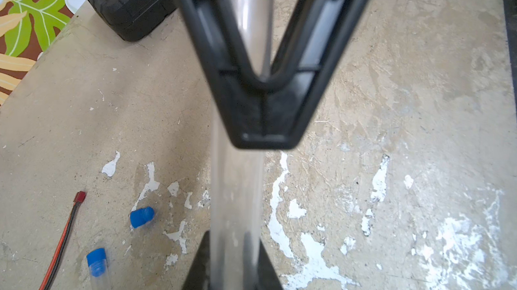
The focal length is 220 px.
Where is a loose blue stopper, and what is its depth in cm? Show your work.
Location: (142, 216)
Endpoints: (130, 221), (154, 212)
Size in the image = sqrt((154 - 130)**2 + (221 - 212)**2) = 26 px
Physical size ~ 2.5 cm
Distance = focal length * physical size / size in the image = 220 * 2.5 / 26 = 21.2 cm
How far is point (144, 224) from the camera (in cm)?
23.3
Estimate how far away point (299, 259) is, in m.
0.183
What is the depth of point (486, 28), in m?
0.224
